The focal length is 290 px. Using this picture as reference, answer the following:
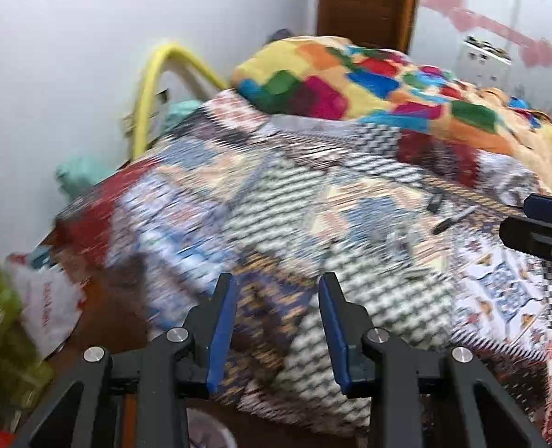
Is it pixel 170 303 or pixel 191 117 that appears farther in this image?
pixel 191 117

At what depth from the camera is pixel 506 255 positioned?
37.1 centimetres

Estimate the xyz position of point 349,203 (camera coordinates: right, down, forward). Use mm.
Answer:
(121, -34, 457)

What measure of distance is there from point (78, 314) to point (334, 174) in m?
0.884

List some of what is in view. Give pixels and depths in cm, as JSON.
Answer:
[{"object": "bed", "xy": [260, 208], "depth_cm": 44.8}]

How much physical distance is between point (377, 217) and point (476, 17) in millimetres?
2097

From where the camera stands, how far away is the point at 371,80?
732 mm

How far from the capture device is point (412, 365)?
0.066 meters

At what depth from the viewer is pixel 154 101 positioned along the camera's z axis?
1177 mm

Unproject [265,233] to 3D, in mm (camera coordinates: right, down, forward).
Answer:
(-16, 13, 414)

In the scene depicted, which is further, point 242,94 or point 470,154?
point 242,94

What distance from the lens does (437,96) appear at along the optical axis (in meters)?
0.773

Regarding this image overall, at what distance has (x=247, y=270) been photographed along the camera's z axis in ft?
1.196

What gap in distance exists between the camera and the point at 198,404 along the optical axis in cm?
62.3

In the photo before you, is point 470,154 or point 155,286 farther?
point 470,154

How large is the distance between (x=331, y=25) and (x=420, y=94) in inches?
89.39

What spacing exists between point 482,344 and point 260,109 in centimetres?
75.1

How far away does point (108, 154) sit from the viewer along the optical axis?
1.045m
